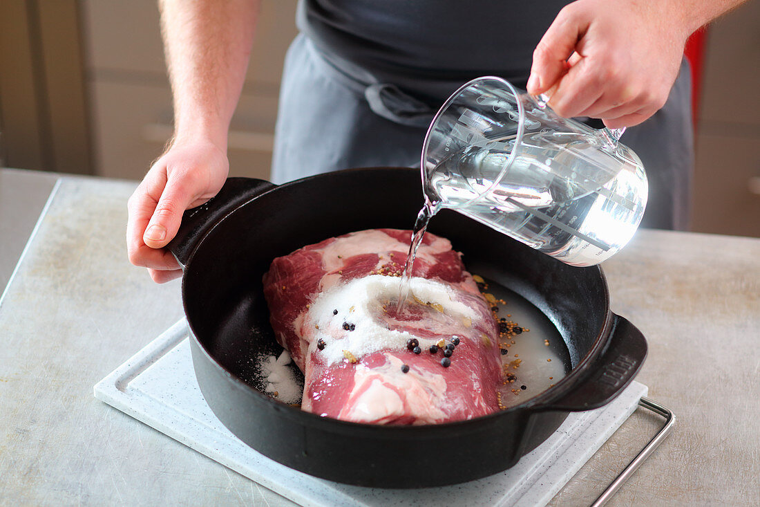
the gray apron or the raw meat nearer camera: the raw meat
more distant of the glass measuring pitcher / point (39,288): point (39,288)
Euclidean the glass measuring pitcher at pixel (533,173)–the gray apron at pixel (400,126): 0.33 m
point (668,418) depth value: 0.75 m
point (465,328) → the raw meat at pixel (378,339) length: 0.08 m
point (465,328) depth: 0.76 m
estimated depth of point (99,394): 0.74 m
